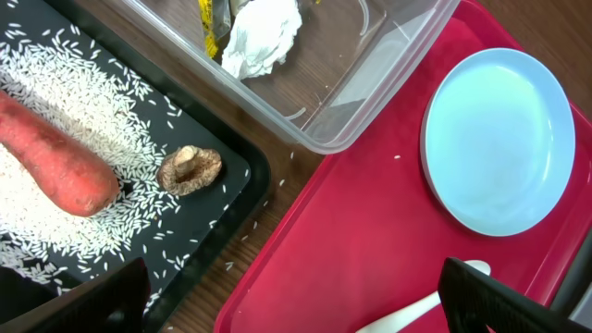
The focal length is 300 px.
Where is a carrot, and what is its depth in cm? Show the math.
Position in the image: (75, 178)
Opposite edges: (34, 178), (65, 134)
Size in the image = sqrt((65 - 34)**2 + (178 - 134)**2) = 54 px
Actual size ~ 3.3 cm
Depth = focal length * actual size / size in the image = 300 * 3.3 / 54 = 18.3 cm
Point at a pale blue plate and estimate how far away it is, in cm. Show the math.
Position in the image: (498, 134)
Opposite edges: (498, 49), (498, 235)
Size in the image = 235 - 49 = 186 px
Actual size ~ 18.8 cm
Depth = focal length * actual size / size in the image = 300 * 18.8 / 186 = 30.3 cm
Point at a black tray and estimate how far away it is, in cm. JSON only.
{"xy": [210, 132], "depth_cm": 24.3}
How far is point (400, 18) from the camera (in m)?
0.24
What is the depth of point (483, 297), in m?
0.07
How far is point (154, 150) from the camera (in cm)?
23.3
